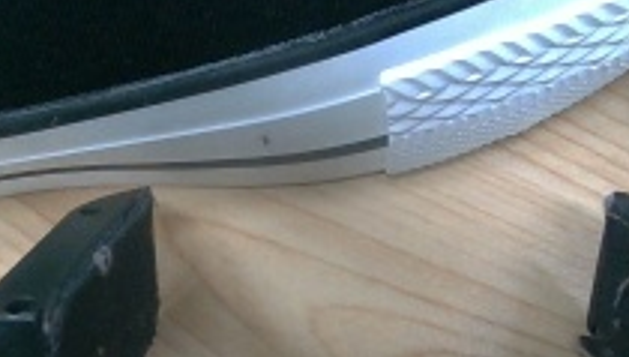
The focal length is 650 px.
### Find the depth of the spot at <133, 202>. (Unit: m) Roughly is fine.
0.09 meters

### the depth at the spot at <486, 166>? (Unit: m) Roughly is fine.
0.12 meters

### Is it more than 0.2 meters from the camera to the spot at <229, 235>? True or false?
false

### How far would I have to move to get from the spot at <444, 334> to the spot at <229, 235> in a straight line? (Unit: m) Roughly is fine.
0.04 meters

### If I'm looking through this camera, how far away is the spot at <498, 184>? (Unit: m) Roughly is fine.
0.12 meters

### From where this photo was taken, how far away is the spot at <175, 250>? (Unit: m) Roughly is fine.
0.11 meters

